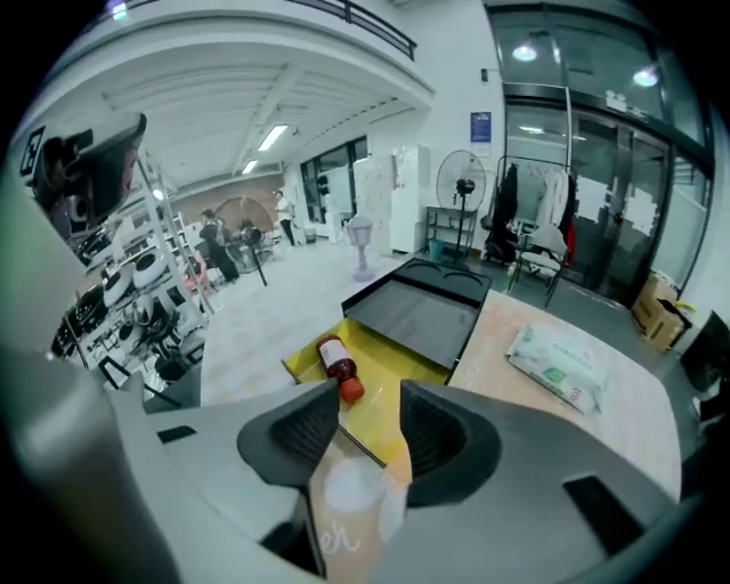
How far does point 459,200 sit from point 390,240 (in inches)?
54.62

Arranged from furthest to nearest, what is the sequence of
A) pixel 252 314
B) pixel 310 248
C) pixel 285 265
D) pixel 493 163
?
pixel 310 248 → pixel 285 265 → pixel 493 163 → pixel 252 314

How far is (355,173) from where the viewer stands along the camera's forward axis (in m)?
3.04

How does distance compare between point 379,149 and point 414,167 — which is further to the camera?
point 379,149

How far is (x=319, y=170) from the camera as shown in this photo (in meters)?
4.68

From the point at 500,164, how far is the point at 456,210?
0.96 meters

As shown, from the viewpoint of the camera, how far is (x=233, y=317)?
1.273 ft

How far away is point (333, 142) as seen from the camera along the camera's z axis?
3.68 m

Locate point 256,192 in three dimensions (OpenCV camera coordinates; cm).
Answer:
(-399.0, -367.4, 492.0)

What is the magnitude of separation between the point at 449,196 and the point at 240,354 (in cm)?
322.9

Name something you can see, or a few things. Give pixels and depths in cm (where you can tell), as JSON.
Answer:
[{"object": "yellow box", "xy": [394, 355]}, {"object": "small bottle", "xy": [335, 366], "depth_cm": 22.5}]

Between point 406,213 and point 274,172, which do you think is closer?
point 406,213

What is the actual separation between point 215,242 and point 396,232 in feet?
11.54

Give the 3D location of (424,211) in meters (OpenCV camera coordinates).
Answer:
(0.945, -1.427, 2.669)

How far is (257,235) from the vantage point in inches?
59.60

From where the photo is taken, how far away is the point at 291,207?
4338 millimetres

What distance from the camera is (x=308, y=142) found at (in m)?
3.92

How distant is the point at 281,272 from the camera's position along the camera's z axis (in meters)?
3.18
